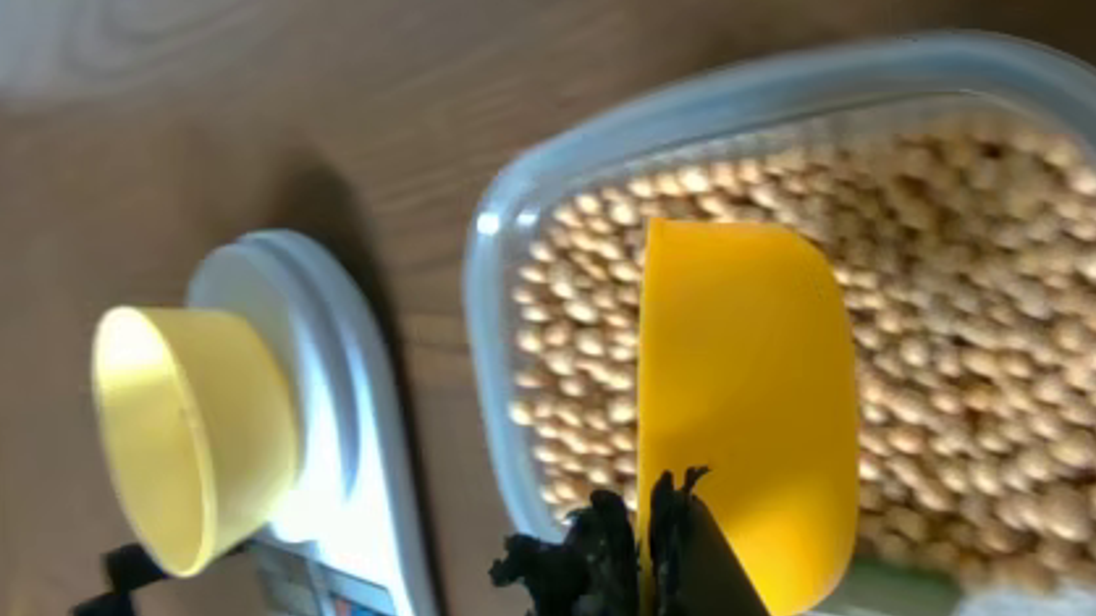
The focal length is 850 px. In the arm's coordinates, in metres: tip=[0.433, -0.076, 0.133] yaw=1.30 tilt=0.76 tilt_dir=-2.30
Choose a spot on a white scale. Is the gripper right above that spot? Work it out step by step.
White scale: at (342, 554)
Spot straight below the gripper: (734, 511)
Error right in the image ≈ -0.285 m
Error up in the image ≈ -0.136 m
Image right, in the arm's axes = (cos(yaw), sin(yaw)) = (cos(1.30), sin(1.30)) = (0.267, 0.964)
Image up, in the arm's axes = (-sin(yaw), cos(yaw)) = (-0.964, 0.267)
Move = error right * image right + error up * image up = -0.285 * (0.267, 0.964) + (-0.136) * (-0.964, 0.267) = (0.055, -0.311) m
New position = tip + move = (0.433, -0.076) + (0.055, -0.311) = (0.488, -0.387) m
Length of the move = sqrt(0.055^2 + (-0.311)^2) = 0.316 m
Lined up (within 0.02 m)? 0.316 >= 0.02, so no
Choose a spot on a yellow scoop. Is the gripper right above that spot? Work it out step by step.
Yellow scoop: at (772, 431)
Spot straight below the gripper: (734, 511)
Error right in the image ≈ 0.002 m
Error up in the image ≈ 0.010 m
Image right, in the arm's axes = (cos(yaw), sin(yaw)) = (cos(1.30), sin(1.30)) = (0.267, 0.964)
Image up, in the arm's axes = (-sin(yaw), cos(yaw)) = (-0.964, 0.267)
Move = error right * image right + error up * image up = 0.002 * (0.267, 0.964) + 0.010 * (-0.964, 0.267) = (-0.009, 0.005) m
New position = tip + move = (0.433, -0.076) + (-0.009, 0.005) = (0.424, -0.071) m
Length of the move = sqrt((-0.009)^2 + 0.005^2) = 0.010 m
Lined up (within 0.02 m)? 0.010 < 0.02, so yes
